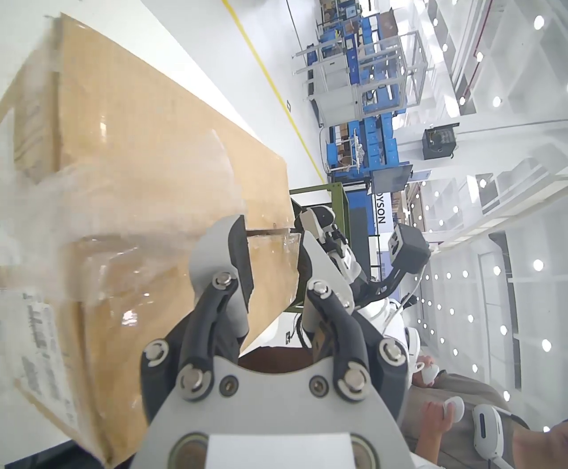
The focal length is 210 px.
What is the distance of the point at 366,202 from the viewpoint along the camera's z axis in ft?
15.52

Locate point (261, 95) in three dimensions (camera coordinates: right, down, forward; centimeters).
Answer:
(-15.2, -140.9, 208.5)

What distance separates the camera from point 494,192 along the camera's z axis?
4.49 metres

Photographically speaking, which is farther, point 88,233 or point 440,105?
point 440,105

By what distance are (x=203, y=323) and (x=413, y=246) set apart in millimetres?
235

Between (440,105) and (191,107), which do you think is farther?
(440,105)

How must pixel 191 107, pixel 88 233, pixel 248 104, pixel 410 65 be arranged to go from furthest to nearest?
pixel 410 65
pixel 248 104
pixel 191 107
pixel 88 233

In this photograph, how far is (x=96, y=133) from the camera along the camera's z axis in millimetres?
103

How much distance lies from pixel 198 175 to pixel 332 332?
5.96 inches

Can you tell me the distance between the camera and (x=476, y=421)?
1.857ft

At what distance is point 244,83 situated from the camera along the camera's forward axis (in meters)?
1.82

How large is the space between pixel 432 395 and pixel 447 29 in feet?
23.03

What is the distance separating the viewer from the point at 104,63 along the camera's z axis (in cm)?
10.8

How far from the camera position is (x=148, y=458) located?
45 millimetres

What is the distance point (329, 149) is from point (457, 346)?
6.31 m

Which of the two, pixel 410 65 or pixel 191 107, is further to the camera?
pixel 410 65

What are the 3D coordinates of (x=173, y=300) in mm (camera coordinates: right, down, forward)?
(-70, 43, 141)

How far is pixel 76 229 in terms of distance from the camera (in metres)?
0.09

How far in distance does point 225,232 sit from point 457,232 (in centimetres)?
707.4

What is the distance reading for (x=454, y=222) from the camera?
220.31 inches

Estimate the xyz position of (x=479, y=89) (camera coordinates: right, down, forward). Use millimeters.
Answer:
(4345, -3154, 4110)

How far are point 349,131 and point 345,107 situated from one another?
23.04 inches

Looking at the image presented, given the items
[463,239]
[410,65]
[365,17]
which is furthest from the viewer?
[463,239]
